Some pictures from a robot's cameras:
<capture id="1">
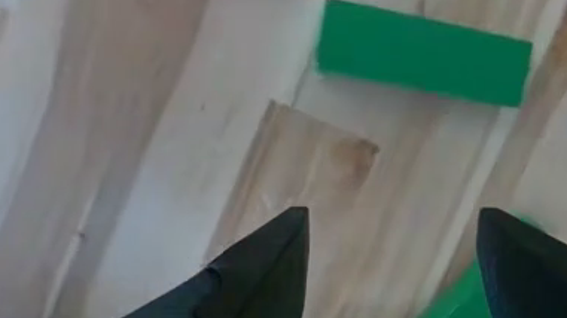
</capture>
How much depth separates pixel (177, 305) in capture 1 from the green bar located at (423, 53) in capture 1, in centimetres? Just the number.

9.2

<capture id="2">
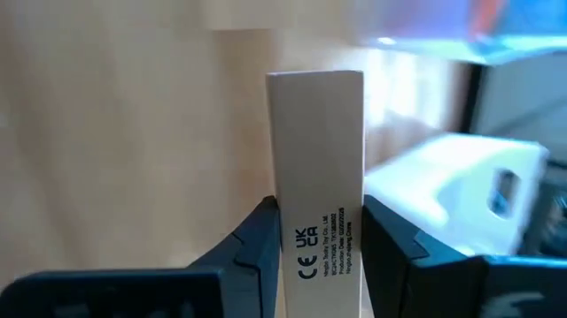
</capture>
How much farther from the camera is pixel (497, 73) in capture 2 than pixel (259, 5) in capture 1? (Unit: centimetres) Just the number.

14.0

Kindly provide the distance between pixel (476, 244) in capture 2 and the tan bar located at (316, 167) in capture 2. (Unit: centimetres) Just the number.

33.1

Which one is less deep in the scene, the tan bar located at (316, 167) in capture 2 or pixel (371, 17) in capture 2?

tan bar located at (316, 167) in capture 2

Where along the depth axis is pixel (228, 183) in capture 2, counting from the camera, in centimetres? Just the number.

17.6

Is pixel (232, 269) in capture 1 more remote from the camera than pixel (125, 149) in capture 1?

No.

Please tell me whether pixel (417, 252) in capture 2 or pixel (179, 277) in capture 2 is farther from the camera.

pixel (417, 252) in capture 2

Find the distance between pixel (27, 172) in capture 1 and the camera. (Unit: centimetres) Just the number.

18.1

